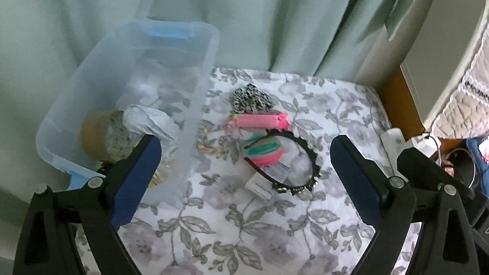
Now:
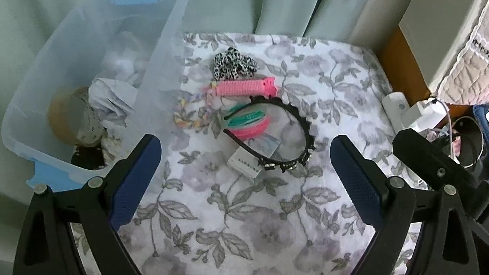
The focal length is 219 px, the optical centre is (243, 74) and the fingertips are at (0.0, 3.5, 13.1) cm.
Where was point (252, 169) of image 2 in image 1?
[266, 192]
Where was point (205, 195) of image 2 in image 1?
[223, 212]
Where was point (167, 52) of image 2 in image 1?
[195, 85]
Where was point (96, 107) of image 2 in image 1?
[131, 130]
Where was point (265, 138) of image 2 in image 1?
[278, 166]
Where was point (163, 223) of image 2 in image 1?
[184, 235]
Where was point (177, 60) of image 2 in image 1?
[201, 92]
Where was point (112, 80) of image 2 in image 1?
[150, 108]
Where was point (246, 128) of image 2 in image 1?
[262, 157]
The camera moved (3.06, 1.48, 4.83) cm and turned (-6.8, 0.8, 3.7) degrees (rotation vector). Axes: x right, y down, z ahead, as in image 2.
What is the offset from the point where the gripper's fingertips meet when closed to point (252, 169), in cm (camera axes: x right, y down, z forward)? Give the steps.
In image 1: (266, 192)
Lens distortion: too large to triangulate
Depth ≈ 27.0 cm
Right of the camera ≈ 1.1 cm
Down from the camera ≈ 12.5 cm
Offset = (right, down, depth) - fingertips = (1.1, 12.5, 27.0) - (0.0, 3.5, 13.1) = (1.1, 9.0, 13.9) cm
If I closed now, would that point be between the fingertips? no
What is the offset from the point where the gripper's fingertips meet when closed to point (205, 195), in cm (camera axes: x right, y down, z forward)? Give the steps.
In image 1: (223, 212)
Lens distortion: too large to triangulate
Depth ≈ 26.8 cm
Right of the camera ≈ -5.4 cm
Down from the camera ≈ 16.7 cm
Offset = (right, down, depth) - fingertips = (-5.4, 16.7, 26.8) - (0.0, 3.5, 13.1) = (-5.4, 13.2, 13.7) cm
If I closed now, would that point be between the fingertips? no
